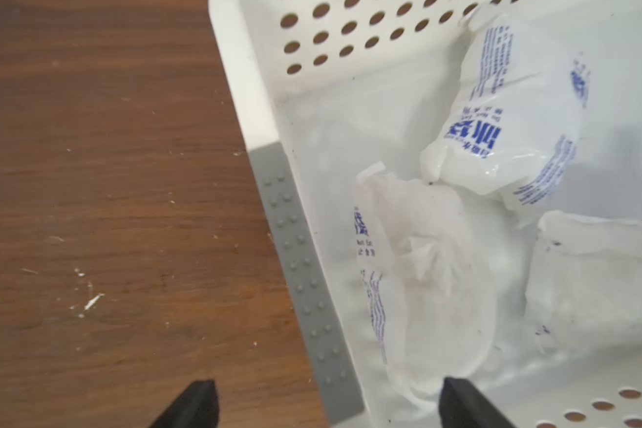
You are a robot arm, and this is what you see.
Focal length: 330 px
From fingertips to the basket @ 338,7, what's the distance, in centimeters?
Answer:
It measures 15.7 cm.
